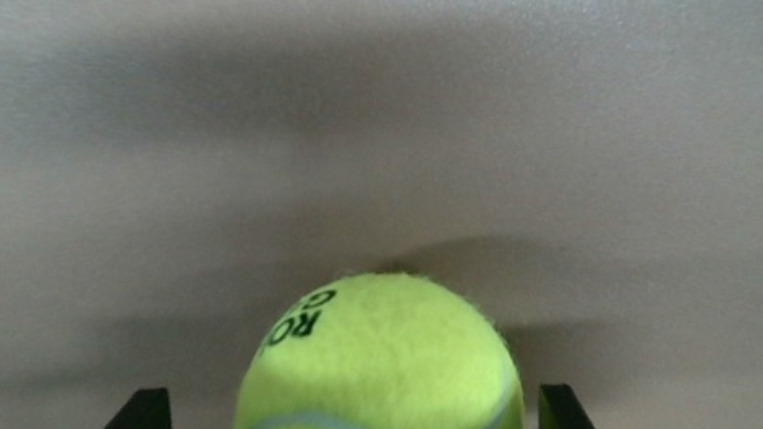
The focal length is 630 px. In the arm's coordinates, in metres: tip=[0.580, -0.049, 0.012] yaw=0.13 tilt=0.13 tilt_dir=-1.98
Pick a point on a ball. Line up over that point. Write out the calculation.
Ball: pixel (381, 403)
Where the gripper would land: (356, 403)
Offset right in the picture: about 0.010 m
Offset up in the picture: about 0.022 m
Picture right, in the arm's axes = (cos(yaw), sin(yaw)) = (cos(0.13), sin(0.13)) = (0.992, 0.130)
Picture up, in the arm's axes = (-sin(yaw), cos(yaw)) = (-0.130, 0.992)
Move = offset right * picture right + offset up * picture up = 0.010 * (0.992, 0.130) + 0.022 * (-0.130, 0.992) = (0.007, 0.023) m
Target = tip + move = (0.580, -0.049) + (0.007, 0.023) = (0.587, -0.026) m
Length of the move = sqrt(0.007^2 + 0.023^2) = 0.024 m
Already lined up (within 0.02 m)? 0.024 >= 0.02, so no
